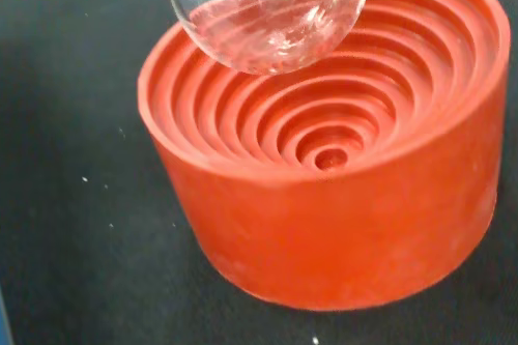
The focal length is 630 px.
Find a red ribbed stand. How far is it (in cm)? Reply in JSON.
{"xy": [335, 182], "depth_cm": 13.4}
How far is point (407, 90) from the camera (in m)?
0.18
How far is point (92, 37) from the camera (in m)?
0.30
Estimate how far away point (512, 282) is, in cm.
16.0
